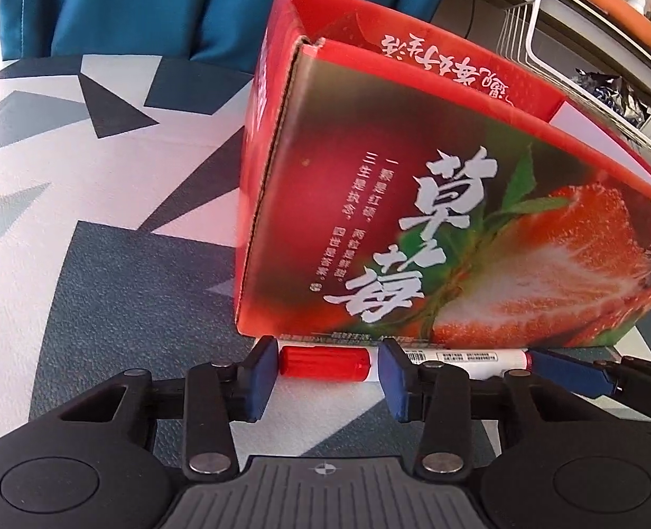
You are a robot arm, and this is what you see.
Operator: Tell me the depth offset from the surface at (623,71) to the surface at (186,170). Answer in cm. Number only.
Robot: -13.8
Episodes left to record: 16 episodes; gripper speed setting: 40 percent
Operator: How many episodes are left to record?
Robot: There are 16 episodes left to record.
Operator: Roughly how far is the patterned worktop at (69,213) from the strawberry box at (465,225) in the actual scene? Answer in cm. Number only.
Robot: 20.2
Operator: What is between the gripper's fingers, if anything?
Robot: A marker with a red cap
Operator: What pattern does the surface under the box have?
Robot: It has a geometric pattern of angular shapes in white, grey and dark grey.
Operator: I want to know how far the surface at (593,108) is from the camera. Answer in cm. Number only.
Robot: 37.2
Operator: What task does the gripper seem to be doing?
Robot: Picking up or placing a marker
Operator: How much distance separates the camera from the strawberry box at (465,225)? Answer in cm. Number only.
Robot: 13.9
